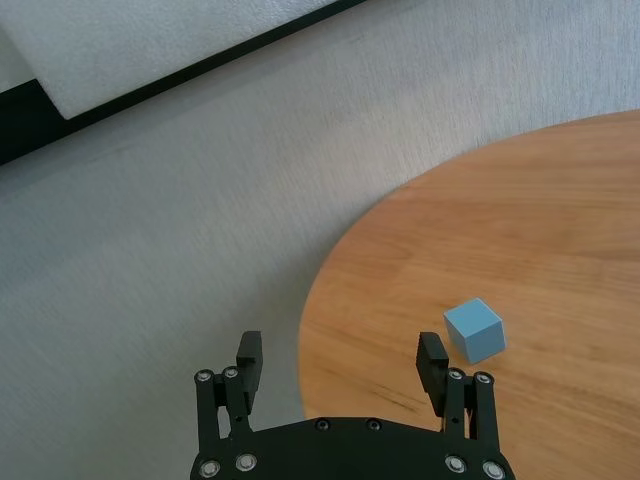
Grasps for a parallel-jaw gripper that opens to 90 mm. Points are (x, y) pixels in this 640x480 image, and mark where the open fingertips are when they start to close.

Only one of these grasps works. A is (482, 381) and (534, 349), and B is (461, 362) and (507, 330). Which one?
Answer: B

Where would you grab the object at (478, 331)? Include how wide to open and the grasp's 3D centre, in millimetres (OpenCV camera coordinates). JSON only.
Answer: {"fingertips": [[444, 353], [507, 323]], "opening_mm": 53, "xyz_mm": [123, 72, 299]}

